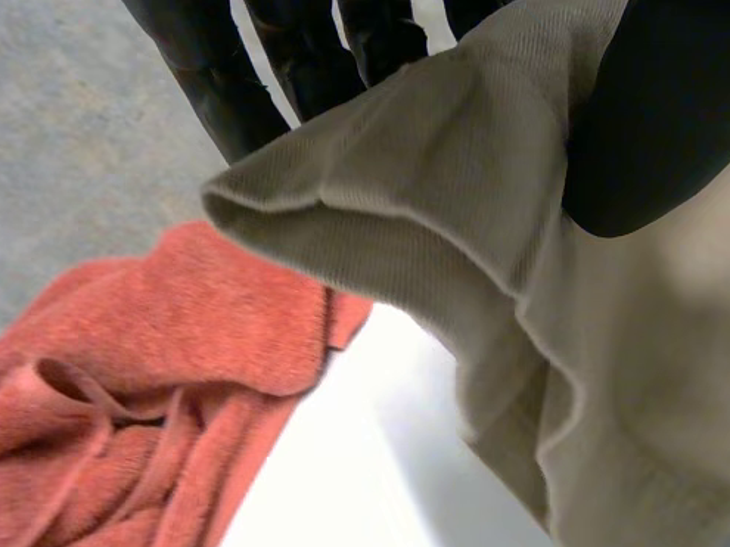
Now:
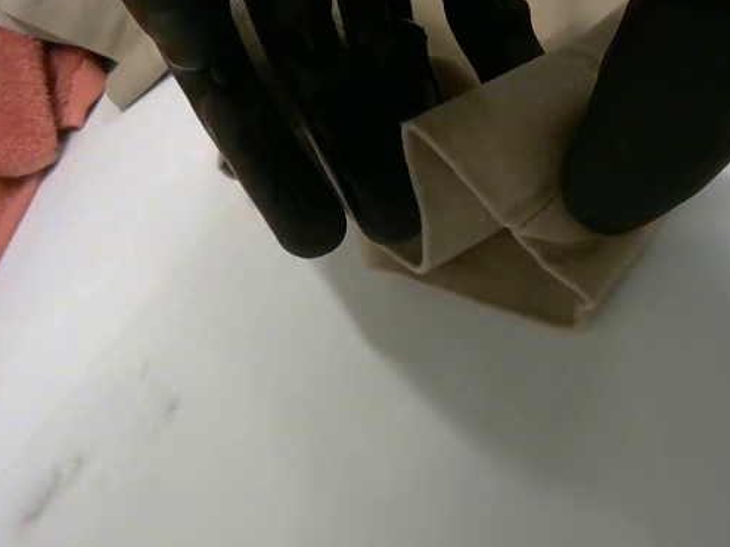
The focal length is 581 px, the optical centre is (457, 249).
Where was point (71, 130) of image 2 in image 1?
[335, 351]
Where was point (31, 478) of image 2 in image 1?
out of view
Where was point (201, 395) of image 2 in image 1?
out of view
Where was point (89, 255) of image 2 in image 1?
[355, 538]
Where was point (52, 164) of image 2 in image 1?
[312, 386]
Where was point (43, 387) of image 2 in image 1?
out of view
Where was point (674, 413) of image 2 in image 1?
out of view
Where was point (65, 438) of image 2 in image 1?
out of view
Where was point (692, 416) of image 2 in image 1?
out of view
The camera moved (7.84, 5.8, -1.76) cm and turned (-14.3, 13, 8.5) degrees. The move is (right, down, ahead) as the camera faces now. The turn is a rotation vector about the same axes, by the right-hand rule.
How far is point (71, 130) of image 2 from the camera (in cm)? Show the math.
In image 1: (335, 351)
Lens distortion: small
With the camera's turn undone = (335, 351) rotated by (14.3, -13, -8.5) degrees = (198, 235)
Shift in x = 198 - 71 = 127 px
Pixels from centre = 198 - 457 = -259 px
Depth = (focal length * move right - pixels from centre * move ahead) / shift = (581 * 7.84 - (-259) * (-1.76)) / 127 = (4555.04 - 455.84) / 127 = 4099.2 / 127 = 32.3 cm
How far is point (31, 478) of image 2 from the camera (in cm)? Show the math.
In image 1: out of view, so can't triangulate
Estimated depth ~ 18.1 cm
